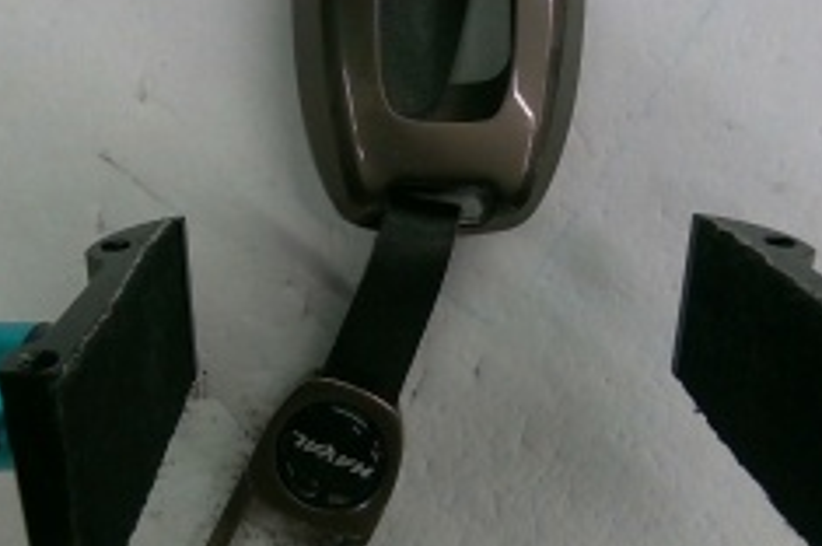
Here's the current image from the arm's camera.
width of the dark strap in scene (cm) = 1.0
